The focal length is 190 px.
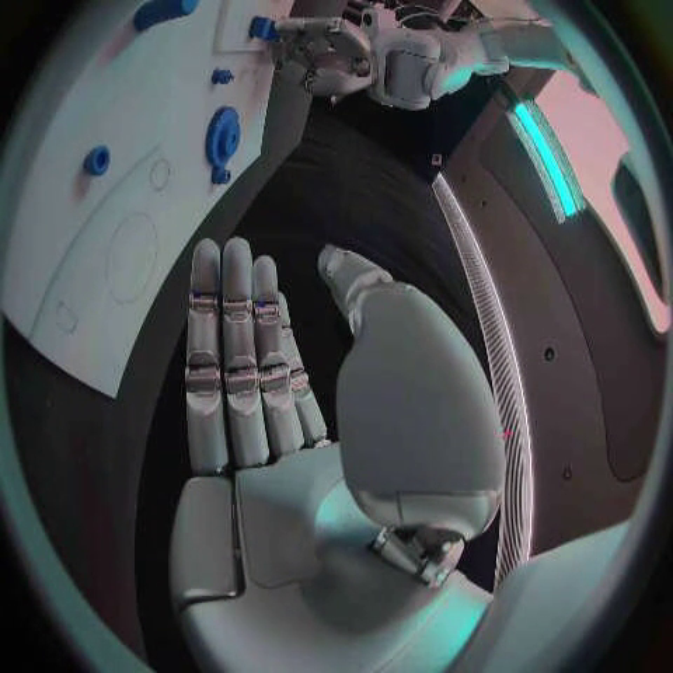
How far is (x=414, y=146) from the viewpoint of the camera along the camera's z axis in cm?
205.9

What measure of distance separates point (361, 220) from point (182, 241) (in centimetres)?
112.6

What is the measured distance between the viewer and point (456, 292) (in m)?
1.33

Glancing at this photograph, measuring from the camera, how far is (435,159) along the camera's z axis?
2.11 metres

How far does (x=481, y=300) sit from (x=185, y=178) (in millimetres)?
1883

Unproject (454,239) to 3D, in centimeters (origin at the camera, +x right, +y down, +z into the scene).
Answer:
(136.7, -85.7, 172.6)

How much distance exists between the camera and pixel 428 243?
1403 mm

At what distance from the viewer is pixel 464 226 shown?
1.63 metres

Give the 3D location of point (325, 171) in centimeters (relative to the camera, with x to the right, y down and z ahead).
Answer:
(-3.2, -95.8, 118.9)

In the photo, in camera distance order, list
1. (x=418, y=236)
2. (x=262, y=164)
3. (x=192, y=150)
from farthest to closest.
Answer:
1. (x=418, y=236)
2. (x=262, y=164)
3. (x=192, y=150)

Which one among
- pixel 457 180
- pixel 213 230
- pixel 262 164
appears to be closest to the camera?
pixel 213 230

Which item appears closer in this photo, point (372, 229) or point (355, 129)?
point (372, 229)

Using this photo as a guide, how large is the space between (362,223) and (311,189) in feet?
1.18

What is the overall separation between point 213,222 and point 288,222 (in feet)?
2.25

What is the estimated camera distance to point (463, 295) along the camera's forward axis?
1.38 meters

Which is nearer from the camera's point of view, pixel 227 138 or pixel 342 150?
pixel 227 138

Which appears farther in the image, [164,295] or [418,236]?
[418,236]

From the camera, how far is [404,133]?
1.95 metres

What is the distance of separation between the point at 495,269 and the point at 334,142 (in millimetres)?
1750

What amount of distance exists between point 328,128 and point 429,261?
157.5 centimetres

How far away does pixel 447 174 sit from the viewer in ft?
6.64

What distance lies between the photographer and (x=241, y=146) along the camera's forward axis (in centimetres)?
21.5

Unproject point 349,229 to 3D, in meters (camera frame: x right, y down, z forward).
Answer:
(0.112, -0.500, 1.040)
